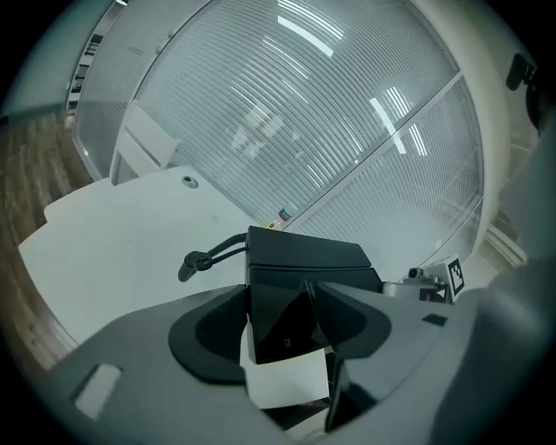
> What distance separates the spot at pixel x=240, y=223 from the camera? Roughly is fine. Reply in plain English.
492 millimeters or so.
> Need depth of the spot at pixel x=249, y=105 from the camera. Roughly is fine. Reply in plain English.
The depth is 385 millimeters.
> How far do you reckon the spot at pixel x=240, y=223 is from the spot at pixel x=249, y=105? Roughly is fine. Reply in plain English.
Roughly 454 millimeters in a straight line.
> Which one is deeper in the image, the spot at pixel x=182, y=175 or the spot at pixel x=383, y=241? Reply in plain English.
The farther one is the spot at pixel x=383, y=241.
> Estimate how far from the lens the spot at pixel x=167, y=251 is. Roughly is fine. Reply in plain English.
Maybe 233 millimeters.
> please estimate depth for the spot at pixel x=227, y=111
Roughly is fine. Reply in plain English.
394 millimeters or so.
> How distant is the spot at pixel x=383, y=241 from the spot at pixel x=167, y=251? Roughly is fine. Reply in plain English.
My estimate is 956 millimeters.
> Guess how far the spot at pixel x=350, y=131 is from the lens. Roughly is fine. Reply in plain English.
The depth is 416 millimeters.
